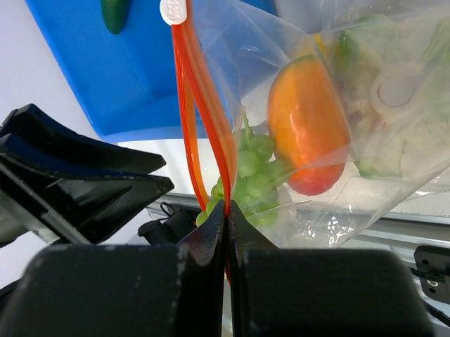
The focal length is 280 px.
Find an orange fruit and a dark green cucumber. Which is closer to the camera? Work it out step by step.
Orange fruit: pixel (309, 126), depth: about 21.2 cm
Dark green cucumber: pixel (113, 11), depth: about 45.2 cm
Depths: 21.2 < 45.2
Answer: orange fruit
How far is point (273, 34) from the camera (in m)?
0.249
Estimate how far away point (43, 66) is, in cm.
78.3
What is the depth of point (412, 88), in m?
0.229
